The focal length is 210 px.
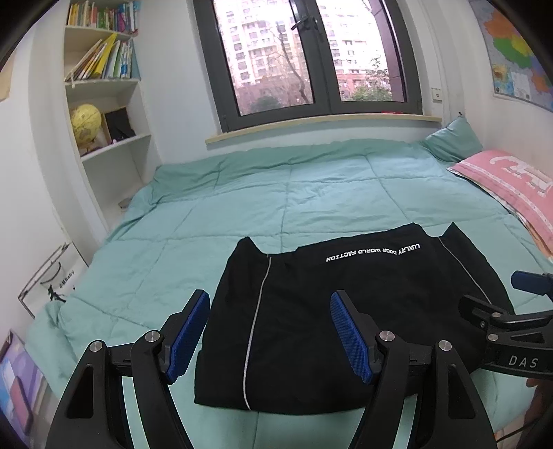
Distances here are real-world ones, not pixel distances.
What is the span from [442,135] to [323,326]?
40.69 inches

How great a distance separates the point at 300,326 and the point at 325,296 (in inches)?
2.40

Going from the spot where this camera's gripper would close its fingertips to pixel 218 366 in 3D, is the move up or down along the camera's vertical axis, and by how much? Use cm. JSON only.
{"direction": "down", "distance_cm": 13.7}

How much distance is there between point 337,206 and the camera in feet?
2.044

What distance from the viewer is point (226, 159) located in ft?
3.337

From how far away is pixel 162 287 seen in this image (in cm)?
46.1

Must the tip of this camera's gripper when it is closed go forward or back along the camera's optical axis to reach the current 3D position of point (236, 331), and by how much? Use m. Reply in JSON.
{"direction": "forward", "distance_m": 0.137}

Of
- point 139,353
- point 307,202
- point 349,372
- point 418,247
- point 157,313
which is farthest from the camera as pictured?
point 307,202

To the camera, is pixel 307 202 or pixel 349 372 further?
pixel 307 202

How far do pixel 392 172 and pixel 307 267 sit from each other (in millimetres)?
651

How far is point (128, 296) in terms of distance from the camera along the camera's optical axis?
1.462ft

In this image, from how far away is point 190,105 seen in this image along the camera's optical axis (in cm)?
94.9

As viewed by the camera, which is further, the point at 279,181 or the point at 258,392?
the point at 279,181

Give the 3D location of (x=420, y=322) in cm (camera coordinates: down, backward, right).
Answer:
(11.7, -21.8, 19.5)

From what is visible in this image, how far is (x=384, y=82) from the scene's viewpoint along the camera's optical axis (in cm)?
83.1

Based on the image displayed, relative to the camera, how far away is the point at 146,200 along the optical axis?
910mm

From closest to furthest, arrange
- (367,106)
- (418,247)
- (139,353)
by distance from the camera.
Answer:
1. (139,353)
2. (418,247)
3. (367,106)

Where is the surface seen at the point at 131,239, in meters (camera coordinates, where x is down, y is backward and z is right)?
(0.020, -0.699, -0.562)

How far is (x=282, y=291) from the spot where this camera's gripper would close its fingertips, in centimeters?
20.8

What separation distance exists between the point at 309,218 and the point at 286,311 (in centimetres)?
35.2

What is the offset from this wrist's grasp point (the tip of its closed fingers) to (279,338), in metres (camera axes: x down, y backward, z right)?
(0.101, -0.122, 0.006)

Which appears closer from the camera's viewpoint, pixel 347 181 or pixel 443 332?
pixel 443 332

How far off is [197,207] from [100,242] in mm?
478

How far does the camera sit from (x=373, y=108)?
2.981 ft

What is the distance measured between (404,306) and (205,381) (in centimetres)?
28.9

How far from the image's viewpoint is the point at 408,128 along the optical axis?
85.4cm

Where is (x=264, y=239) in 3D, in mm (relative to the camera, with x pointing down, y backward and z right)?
(13, -555, -27)
